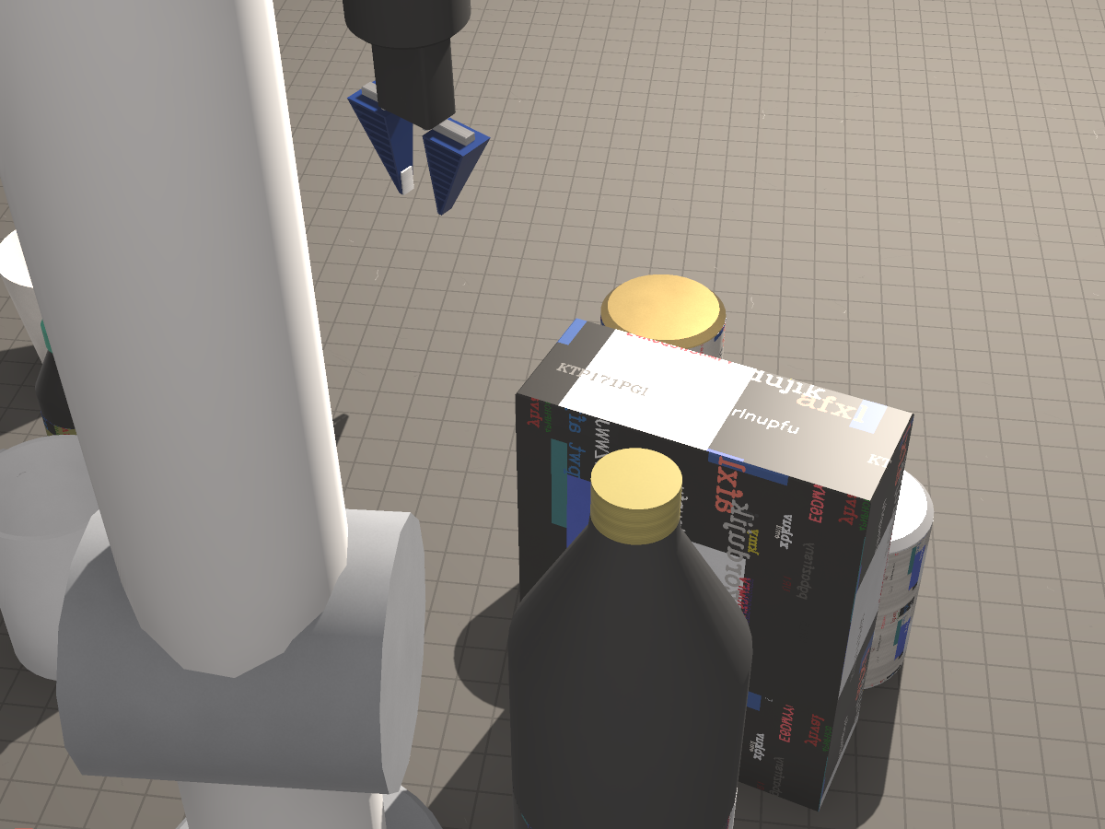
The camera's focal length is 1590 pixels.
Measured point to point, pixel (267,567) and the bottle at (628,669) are 126 mm apart.
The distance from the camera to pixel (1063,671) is 863 mm.
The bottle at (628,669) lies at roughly 532 mm from the camera.
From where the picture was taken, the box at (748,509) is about 691 mm away.
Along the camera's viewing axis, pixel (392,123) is 970 mm out.
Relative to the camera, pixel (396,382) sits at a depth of 1057 mm.
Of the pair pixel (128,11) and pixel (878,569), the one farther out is pixel (878,569).
